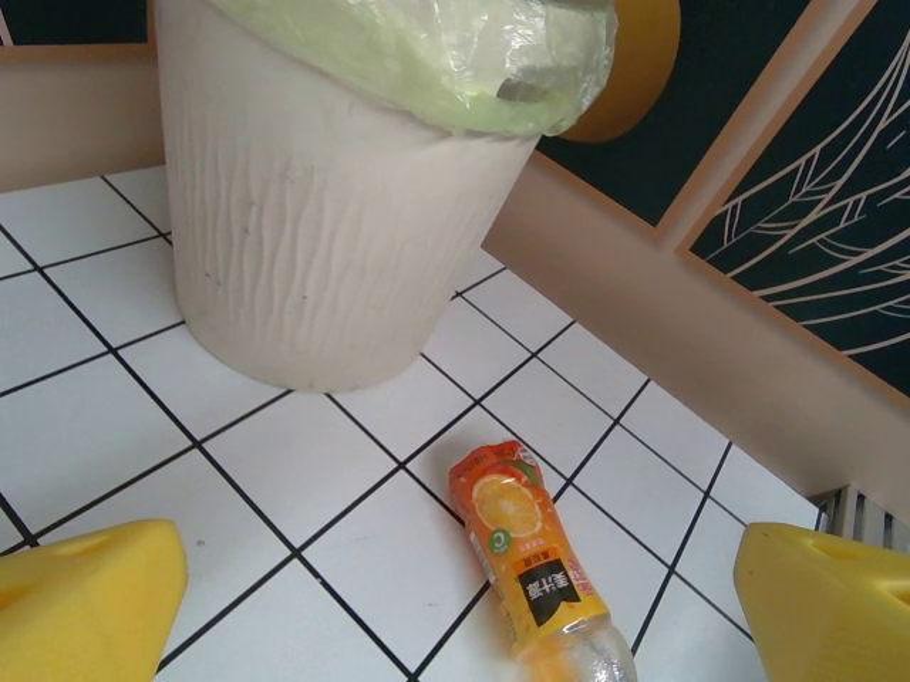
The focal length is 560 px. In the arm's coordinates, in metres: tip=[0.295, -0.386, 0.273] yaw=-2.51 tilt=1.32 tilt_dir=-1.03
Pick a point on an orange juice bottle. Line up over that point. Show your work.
Orange juice bottle: pixel (566, 640)
Where the gripper would land: below the picture
Error right in the picture ≈ 0.140 m
Error up in the picture ≈ 0.076 m
Picture right, in the arm's axes = (cos(yaw), sin(yaw)) = (cos(-2.51), sin(-2.51)) = (-0.807, -0.590)
Picture up, in the arm's axes = (-sin(yaw), cos(yaw)) = (0.590, -0.807)
Move = error right · picture right + error up · picture up = 0.140 · (-0.807, -0.590) + 0.076 · (0.590, -0.807) = (-0.068, -0.144) m
Target = tip + move = (0.295, -0.386) + (-0.068, -0.144) = (0.227, -0.530) m
Length of the move = √((-0.068)² + (-0.144)²) = 0.159 m
Already lined up (within 0.02 m)? 0.159 ≥ 0.02, so no
